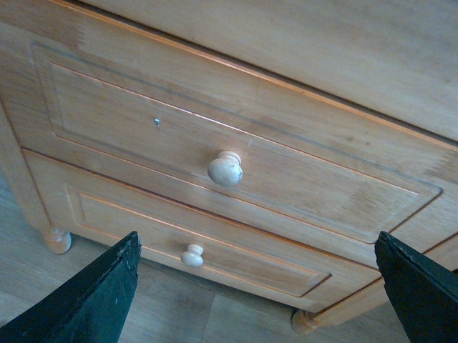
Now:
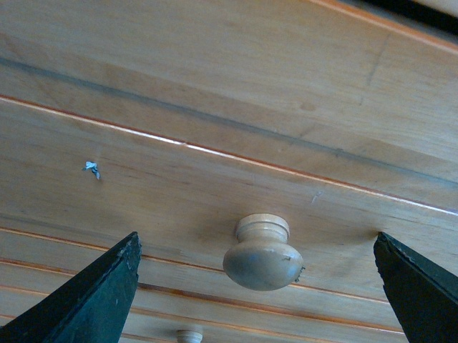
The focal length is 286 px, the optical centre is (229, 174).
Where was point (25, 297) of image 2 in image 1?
[102, 207]
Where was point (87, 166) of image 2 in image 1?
[155, 121]
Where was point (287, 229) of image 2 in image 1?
[239, 159]
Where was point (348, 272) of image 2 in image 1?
[277, 194]
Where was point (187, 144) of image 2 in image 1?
[195, 114]
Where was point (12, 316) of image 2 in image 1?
[89, 223]
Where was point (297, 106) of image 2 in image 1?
[234, 101]
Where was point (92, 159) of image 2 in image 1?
[157, 118]
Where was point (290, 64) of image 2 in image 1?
[230, 86]
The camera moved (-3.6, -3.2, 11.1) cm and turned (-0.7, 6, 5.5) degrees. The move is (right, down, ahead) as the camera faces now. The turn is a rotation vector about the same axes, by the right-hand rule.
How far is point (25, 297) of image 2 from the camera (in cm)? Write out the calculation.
Match in image 1: (102, 207)
Lens distortion: small
Without the rotation = (102, 207) rotated by (0.7, -6, -5.5) degrees = (68, 219)
Shift in y = 219 - 297 = -78 px
Pixels from centre = 219 - 174 = 45 px
Depth = (focal length * move down - pixels from centre * move ahead) / shift = (286 * (-3.2) - 45 * 11.1) / (-78) = (-915.2 - 499.5) / (-78) = -1414.7 / (-78) = 18.1 cm
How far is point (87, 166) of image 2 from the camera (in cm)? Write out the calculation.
Match in image 1: (155, 121)
Lens distortion: small
Without the rotation = (155, 121) rotated by (0.7, -6, -5.5) degrees = (117, 125)
Shift in y = 125 - 166 = -41 px
Pixels from centre = 125 - 174 = -49 px
Depth = (focal length * move down - pixels from centre * move ahead) / shift = (286 * (-3.2) - (-49) * 11.1) / (-41) = (-915.2 - (-543.9)) / (-41) = -371.3 / (-41) = 9.1 cm
